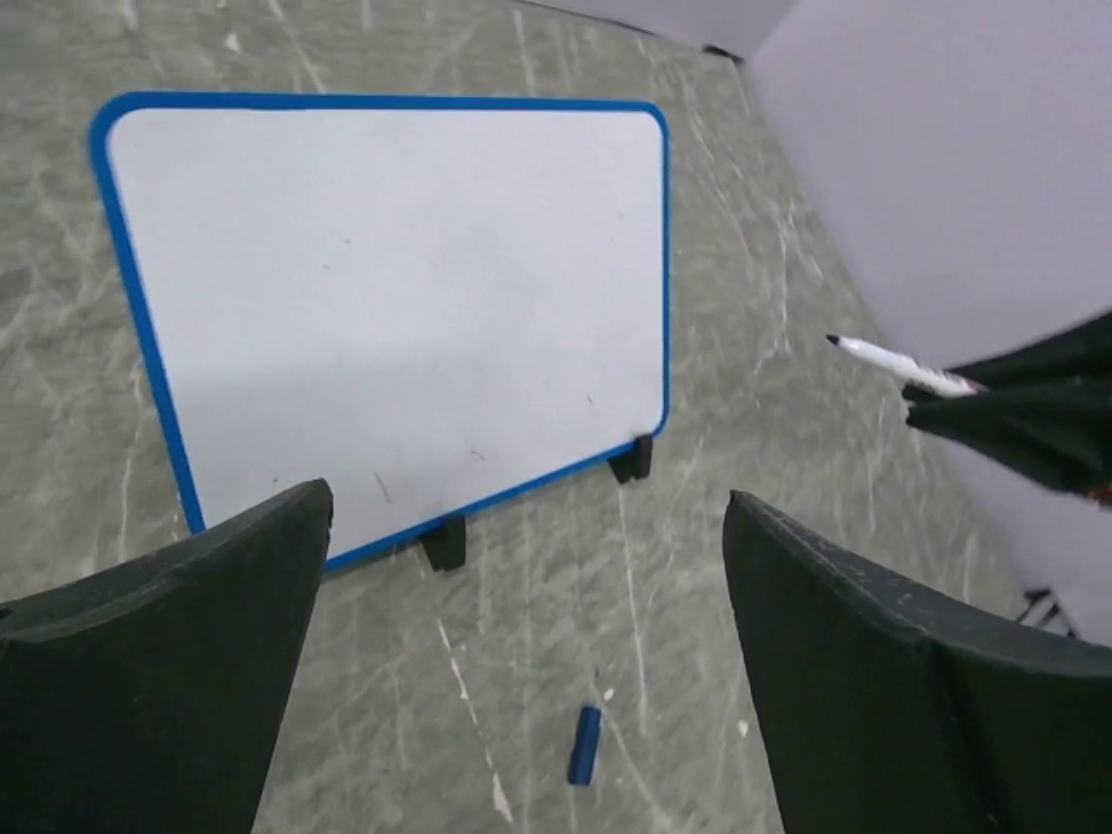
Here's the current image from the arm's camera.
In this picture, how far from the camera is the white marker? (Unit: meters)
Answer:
Approx. 0.295 m.
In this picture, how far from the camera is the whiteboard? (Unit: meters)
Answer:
Approx. 0.322 m.
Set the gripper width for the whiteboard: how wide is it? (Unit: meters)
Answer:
Approx. 0.213 m.
